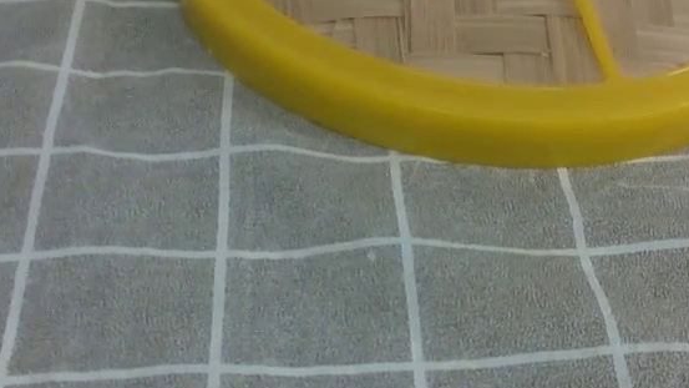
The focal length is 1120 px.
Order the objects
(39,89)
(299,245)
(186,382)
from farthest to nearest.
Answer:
(39,89), (299,245), (186,382)

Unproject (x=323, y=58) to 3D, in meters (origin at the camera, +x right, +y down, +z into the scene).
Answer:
(-0.006, -0.039, 0.326)

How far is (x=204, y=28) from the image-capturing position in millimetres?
350

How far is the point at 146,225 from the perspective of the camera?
29.9 centimetres

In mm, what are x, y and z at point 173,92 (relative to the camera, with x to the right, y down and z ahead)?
(-50, -30, 340)

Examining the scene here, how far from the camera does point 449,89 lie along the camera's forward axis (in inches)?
12.54

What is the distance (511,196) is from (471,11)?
0.060 meters

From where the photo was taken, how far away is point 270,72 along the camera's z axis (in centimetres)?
33.2

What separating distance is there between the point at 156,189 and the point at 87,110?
1.57 inches

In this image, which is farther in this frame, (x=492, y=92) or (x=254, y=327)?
(x=492, y=92)

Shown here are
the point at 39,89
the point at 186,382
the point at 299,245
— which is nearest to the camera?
the point at 186,382

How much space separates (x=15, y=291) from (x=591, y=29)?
17.7 centimetres

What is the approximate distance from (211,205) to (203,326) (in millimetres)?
43

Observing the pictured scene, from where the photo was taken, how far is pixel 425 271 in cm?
28.9

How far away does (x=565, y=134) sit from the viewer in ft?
1.030

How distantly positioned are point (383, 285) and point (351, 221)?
2.4cm

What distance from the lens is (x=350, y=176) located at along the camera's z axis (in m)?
0.315

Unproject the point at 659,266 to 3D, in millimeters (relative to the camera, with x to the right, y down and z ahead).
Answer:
(83, 19, 293)

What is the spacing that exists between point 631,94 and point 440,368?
0.352 ft

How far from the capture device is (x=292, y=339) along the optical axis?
0.271 metres

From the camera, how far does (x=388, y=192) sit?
311mm

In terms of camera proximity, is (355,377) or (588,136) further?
(588,136)
